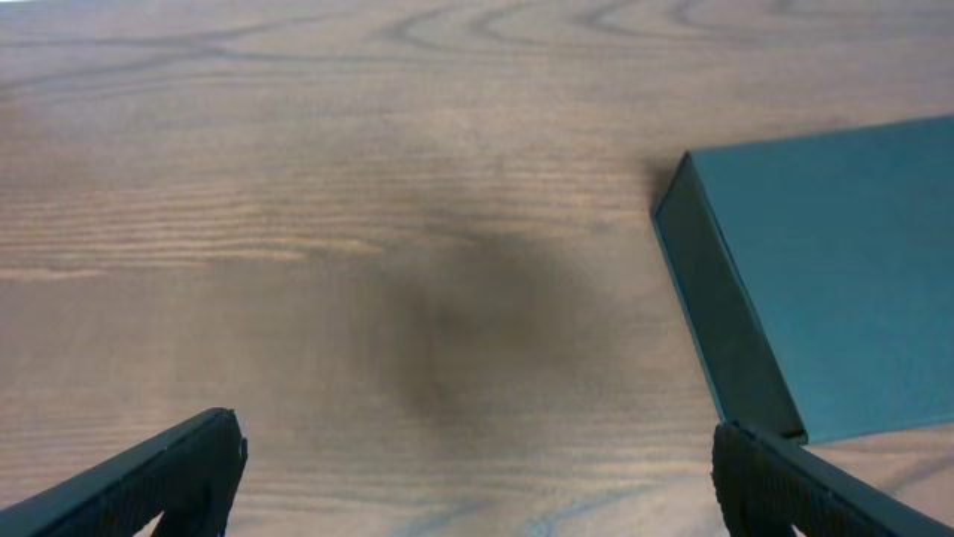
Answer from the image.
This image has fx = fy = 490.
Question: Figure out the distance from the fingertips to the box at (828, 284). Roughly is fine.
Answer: 257 mm

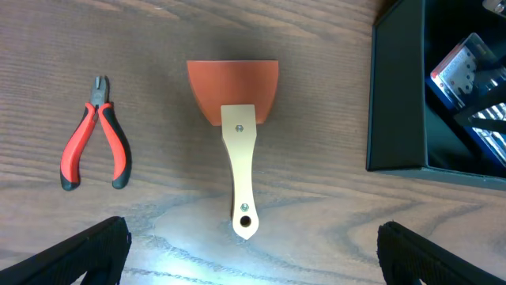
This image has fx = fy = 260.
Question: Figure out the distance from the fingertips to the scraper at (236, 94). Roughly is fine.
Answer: 188 mm

